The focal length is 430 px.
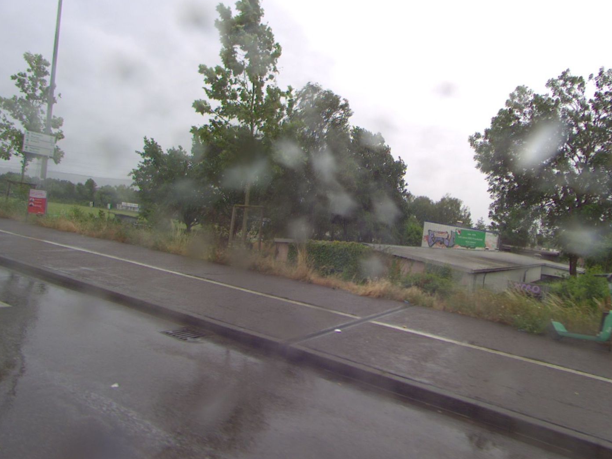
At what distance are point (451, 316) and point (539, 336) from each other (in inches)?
63.2

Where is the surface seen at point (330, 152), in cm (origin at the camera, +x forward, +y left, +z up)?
(4281, -250, 727)

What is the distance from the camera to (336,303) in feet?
26.0

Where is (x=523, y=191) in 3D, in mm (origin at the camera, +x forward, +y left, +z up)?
(28988, -15165, 2561)

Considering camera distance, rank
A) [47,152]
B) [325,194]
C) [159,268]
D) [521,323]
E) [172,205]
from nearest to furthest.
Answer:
[521,323] < [159,268] < [47,152] < [325,194] < [172,205]

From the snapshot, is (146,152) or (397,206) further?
(397,206)

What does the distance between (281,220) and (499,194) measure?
20.7 m

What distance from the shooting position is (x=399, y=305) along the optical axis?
8.33 meters

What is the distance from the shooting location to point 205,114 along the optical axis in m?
13.1

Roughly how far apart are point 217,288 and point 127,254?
4480mm

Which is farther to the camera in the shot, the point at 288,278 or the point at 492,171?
the point at 492,171

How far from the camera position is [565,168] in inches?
1089

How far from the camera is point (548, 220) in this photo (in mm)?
33269

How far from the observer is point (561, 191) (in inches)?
1096

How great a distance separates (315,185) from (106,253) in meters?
32.0

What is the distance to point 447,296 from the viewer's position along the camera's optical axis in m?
10.1

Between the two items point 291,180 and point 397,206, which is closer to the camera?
point 291,180

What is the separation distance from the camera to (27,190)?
21.2 m

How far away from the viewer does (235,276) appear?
9.92m

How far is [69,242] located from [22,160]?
424 inches

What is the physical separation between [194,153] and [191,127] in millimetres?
44771

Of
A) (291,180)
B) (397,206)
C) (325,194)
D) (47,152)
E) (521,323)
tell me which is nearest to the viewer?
(521,323)

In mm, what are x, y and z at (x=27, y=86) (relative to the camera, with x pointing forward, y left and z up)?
(21242, 12510, 6222)
